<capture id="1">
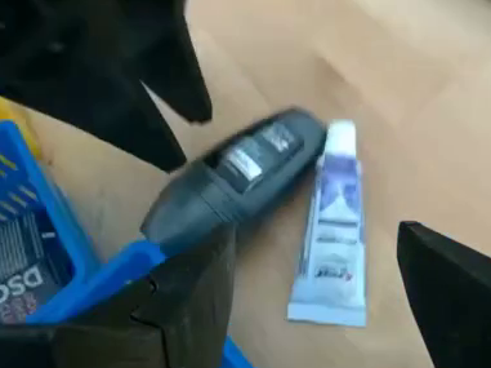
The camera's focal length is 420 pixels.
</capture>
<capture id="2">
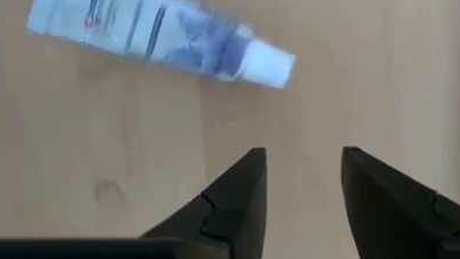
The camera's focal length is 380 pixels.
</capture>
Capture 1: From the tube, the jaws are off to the left as seen in the photo.
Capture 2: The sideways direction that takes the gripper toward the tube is left.
